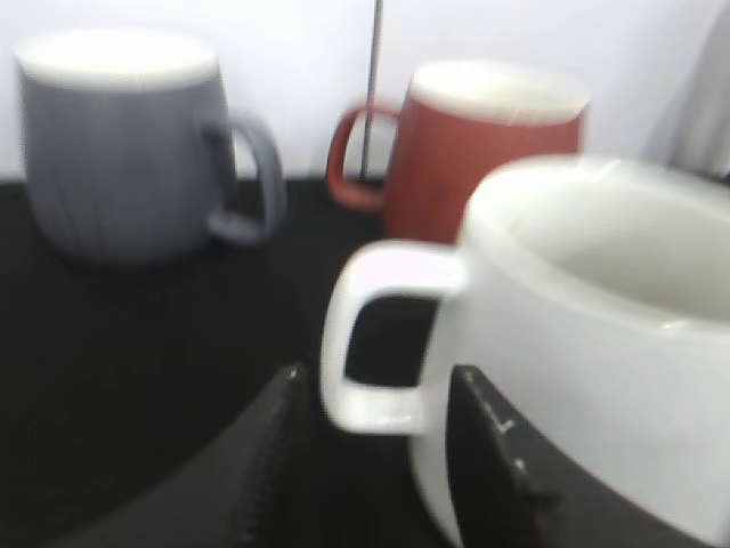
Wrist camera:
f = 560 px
<question>Tell me how far the end effector's fingertips are from the handle at (x=378, y=344). No need to be exact. Tell me briefly.</question>
<answer>Distance is 101 millimeters.</answer>
